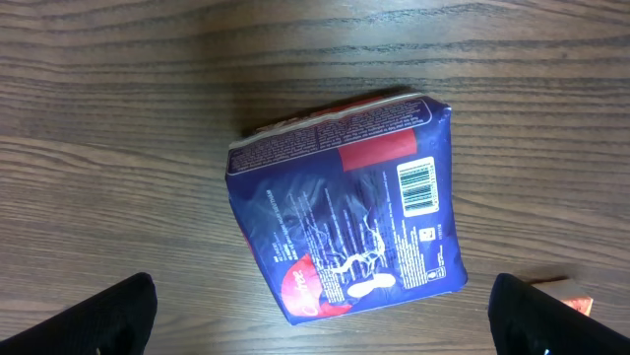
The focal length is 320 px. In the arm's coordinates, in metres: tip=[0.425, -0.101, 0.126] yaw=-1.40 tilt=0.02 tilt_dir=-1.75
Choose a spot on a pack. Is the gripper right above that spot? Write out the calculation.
Pack: at (338, 176)
Where the gripper would land: (311, 179)
Offset right in the image ≈ 0.013 m
Offset up in the image ≈ 0.003 m
Image right, in the arm's axes = (cos(yaw), sin(yaw)) = (cos(-1.40), sin(-1.40)) = (0.170, -0.985)
Image up, in the arm's axes = (-sin(yaw), cos(yaw)) = (0.985, 0.170)
Move = offset right · image right + offset up · image up = 0.013 · (0.170, -0.985) + 0.003 · (0.985, 0.170) = (0.005, -0.012) m
Goal = tip + move = (0.425, -0.101) + (0.005, -0.012) = (0.430, -0.113) m
Length of the move = √(0.005² + (-0.012)²) = 0.013 m
Lined up (within 0.02 m)? 0.013 < 0.02, so yes
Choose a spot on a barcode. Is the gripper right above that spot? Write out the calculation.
Barcode: at (416, 172)
Where the gripper would land: (311, 179)
Offset right in the image ≈ 0.053 m
Offset up in the image ≈ 0.005 m
Image right, in the arm's axes = (cos(yaw), sin(yaw)) = (cos(-1.40), sin(-1.40)) = (0.170, -0.985)
Image up, in the arm's axes = (-sin(yaw), cos(yaw)) = (0.985, 0.170)
Move = offset right · image right + offset up · image up = 0.053 · (0.170, -0.985) + 0.005 · (0.985, 0.170) = (0.014, -0.051) m
Goal = tip + move = (0.425, -0.101) + (0.014, -0.051) = (0.439, -0.152) m
Length of the move = √(0.014² + (-0.051)²) = 0.053 m
Lined up (within 0.02 m)? 0.053 ≥ 0.02, so no
